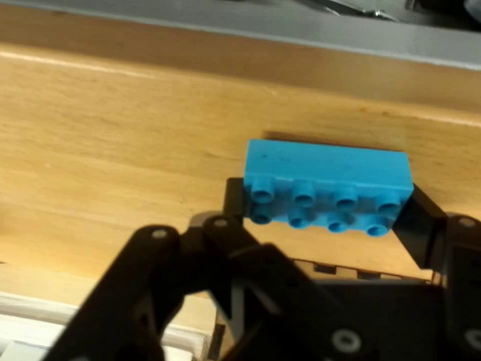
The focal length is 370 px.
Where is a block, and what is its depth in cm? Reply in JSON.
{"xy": [337, 188], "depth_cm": 14.1}
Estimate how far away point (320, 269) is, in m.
0.22
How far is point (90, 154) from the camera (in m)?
0.19
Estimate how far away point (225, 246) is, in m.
0.11
